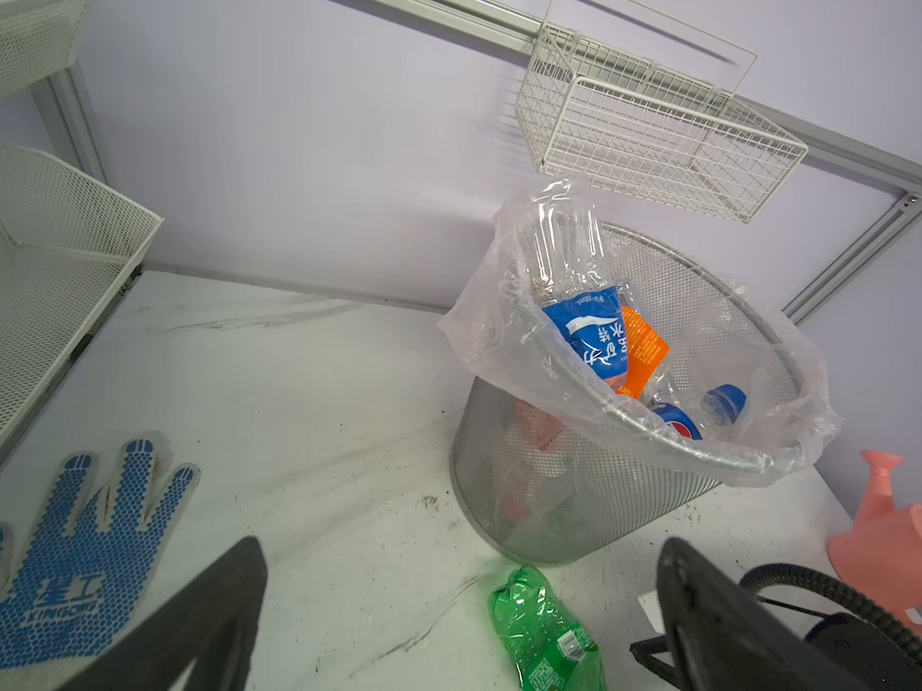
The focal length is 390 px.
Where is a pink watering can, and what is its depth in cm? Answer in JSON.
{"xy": [907, 557], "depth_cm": 48.6}
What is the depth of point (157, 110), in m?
0.463
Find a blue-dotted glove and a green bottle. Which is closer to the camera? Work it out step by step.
Blue-dotted glove: at (55, 615), depth ≈ 30.8 cm
Green bottle: at (550, 646), depth ≈ 37.2 cm
Depths: 30.8 < 37.2
Closer: blue-dotted glove
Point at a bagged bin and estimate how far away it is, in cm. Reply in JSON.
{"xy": [558, 493], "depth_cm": 32.6}
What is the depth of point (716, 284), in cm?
39.8
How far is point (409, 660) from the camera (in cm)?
35.6
